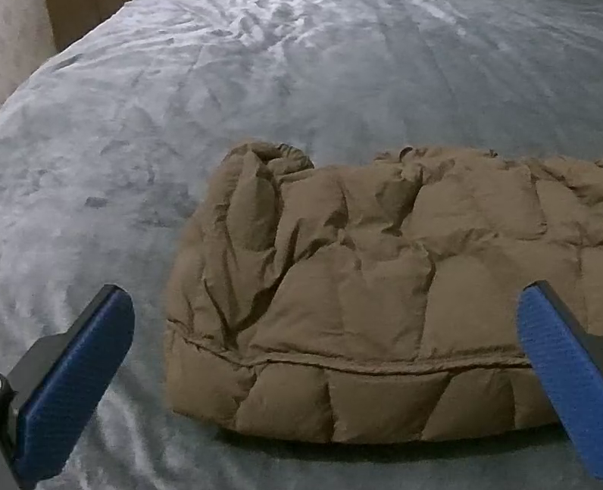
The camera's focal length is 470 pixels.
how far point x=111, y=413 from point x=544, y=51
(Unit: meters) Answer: about 1.060 m
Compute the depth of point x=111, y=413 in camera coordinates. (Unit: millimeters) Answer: about 362 mm
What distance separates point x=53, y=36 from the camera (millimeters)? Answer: about 1883 mm
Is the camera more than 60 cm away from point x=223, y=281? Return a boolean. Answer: false
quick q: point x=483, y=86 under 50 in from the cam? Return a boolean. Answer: true
